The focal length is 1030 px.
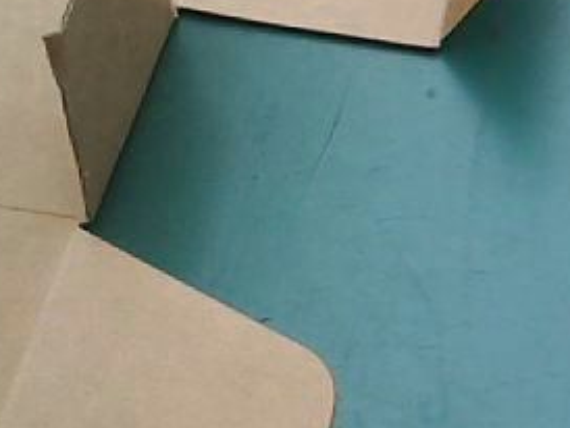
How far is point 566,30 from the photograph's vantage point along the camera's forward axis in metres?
0.387

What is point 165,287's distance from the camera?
35.1 cm

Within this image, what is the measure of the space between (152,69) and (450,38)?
0.112 meters

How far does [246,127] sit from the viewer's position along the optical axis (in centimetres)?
38.2

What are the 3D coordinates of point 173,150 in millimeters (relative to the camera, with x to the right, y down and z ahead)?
(-39, -23, 379)

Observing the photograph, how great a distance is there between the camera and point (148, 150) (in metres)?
0.381

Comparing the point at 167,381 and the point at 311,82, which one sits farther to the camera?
the point at 311,82

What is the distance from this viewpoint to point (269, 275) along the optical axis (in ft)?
1.145

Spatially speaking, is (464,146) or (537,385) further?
(464,146)

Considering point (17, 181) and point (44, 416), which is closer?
point (44, 416)

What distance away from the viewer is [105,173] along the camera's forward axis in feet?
1.202

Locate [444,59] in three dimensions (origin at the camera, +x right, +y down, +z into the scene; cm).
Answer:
(6.0, -5.9, 38.6)

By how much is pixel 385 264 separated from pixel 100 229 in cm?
9.9

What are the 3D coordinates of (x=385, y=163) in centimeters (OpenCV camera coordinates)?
(3.6, -1.8, 36.6)

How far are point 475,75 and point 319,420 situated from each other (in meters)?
0.145

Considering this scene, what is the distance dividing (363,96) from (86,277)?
117 millimetres

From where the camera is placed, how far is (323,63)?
15.45 inches

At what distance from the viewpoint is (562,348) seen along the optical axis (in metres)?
0.323

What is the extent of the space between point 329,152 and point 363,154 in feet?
0.039

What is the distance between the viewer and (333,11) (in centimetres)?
40.2
